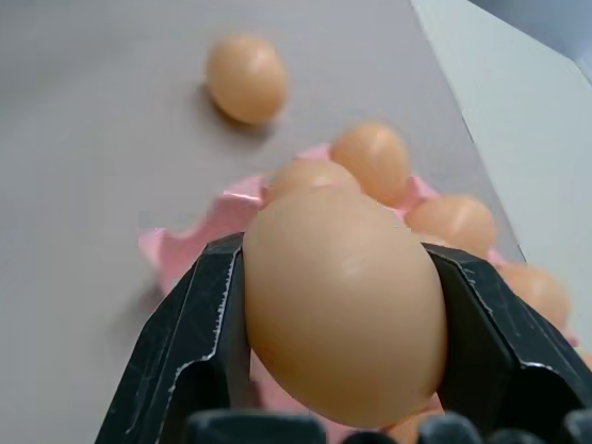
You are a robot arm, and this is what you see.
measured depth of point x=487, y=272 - 7.6 cm
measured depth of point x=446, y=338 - 7.7 cm
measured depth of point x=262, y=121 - 21.9 cm
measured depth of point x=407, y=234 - 8.5 cm
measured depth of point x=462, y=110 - 37.9 cm
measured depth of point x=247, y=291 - 8.0 cm
